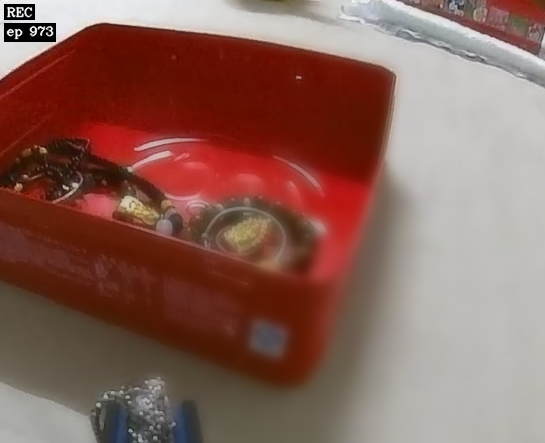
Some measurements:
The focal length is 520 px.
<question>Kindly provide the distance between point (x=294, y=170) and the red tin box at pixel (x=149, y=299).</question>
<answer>Looks like 17.3 cm.</answer>
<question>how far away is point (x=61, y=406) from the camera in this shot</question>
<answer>20.0 cm, roughly.</answer>
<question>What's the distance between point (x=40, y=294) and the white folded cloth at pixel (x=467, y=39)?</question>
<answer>About 62.2 cm.</answer>
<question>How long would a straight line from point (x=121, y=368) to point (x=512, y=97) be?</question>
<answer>approx 53.3 cm</answer>
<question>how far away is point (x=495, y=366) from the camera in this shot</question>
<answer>Estimated at 24.9 cm.</answer>
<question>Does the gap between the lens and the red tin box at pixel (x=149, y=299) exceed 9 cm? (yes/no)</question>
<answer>Yes.</answer>
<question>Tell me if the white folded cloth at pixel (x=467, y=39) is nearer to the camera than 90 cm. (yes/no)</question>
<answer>Yes.</answer>
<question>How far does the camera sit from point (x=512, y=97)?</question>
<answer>Roughly 55.1 cm from the viewpoint.</answer>
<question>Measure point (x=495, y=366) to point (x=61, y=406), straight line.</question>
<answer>About 21.9 cm, straight-line.</answer>
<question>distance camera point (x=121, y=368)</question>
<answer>About 22.0 cm from the camera.</answer>
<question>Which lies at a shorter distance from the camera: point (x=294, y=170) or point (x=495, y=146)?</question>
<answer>It looks like point (x=294, y=170) is nearer.</answer>
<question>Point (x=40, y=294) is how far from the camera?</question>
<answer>Somewhere near 24.7 cm.</answer>
